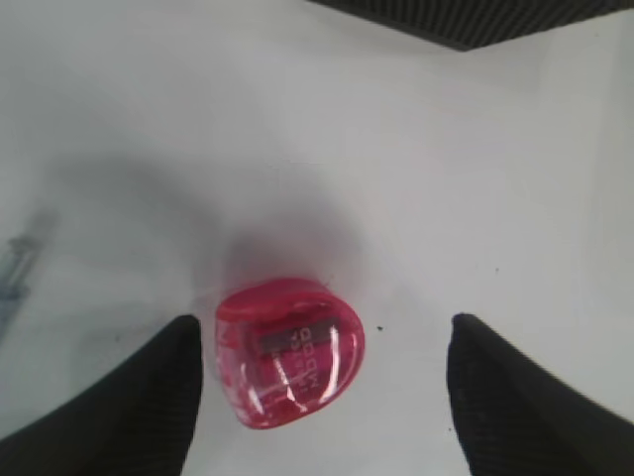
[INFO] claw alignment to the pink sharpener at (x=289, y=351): Left: 1.0cm, then down: 0.7cm.
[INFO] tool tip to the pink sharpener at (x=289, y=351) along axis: 0.9cm.
